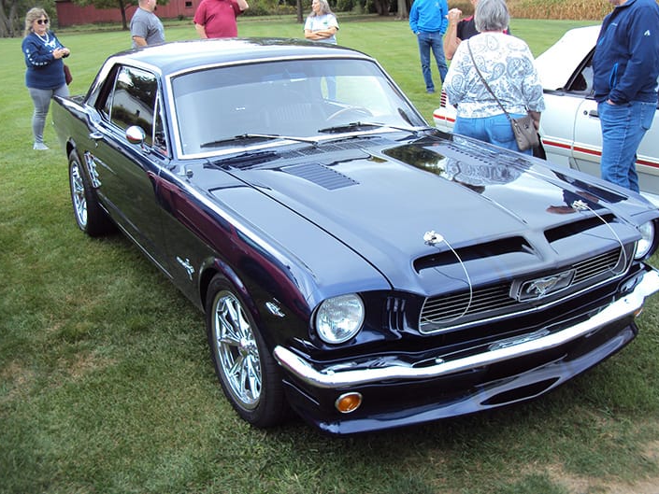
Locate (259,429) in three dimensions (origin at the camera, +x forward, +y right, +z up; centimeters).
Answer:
(307, -33, -85)

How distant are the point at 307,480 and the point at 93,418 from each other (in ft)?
3.80

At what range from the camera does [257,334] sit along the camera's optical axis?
2.82 meters

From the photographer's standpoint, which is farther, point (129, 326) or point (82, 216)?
point (82, 216)

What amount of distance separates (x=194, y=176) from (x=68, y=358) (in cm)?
133

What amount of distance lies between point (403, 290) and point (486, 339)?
0.46 meters

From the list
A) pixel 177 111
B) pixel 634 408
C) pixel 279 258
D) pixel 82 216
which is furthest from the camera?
pixel 82 216

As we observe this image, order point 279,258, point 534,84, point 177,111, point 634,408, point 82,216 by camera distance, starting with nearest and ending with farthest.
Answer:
1. point 279,258
2. point 634,408
3. point 177,111
4. point 534,84
5. point 82,216

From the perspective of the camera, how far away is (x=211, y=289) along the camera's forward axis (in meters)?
3.21

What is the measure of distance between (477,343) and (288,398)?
81 centimetres

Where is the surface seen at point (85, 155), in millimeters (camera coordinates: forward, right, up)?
(5305, -1958, 735)

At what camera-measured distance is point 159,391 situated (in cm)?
343

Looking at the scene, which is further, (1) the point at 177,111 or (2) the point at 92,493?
(1) the point at 177,111

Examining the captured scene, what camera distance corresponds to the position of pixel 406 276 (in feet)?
8.27

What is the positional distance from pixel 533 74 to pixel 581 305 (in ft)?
6.99

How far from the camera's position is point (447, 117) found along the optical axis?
248 inches

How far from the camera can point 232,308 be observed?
3111mm

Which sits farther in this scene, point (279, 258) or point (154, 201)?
point (154, 201)

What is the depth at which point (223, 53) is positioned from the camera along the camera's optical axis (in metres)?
4.18

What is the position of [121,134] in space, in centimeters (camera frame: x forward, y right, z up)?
(452, -143, 77)

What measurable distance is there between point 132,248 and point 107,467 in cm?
280

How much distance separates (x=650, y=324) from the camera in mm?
3940

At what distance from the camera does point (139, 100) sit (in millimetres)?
4365
